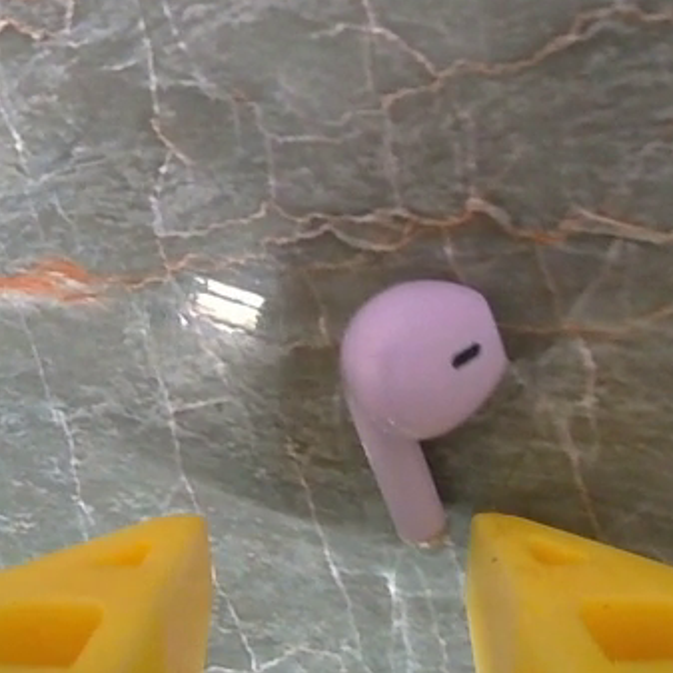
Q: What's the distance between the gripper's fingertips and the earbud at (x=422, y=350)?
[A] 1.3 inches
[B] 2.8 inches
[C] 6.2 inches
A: A
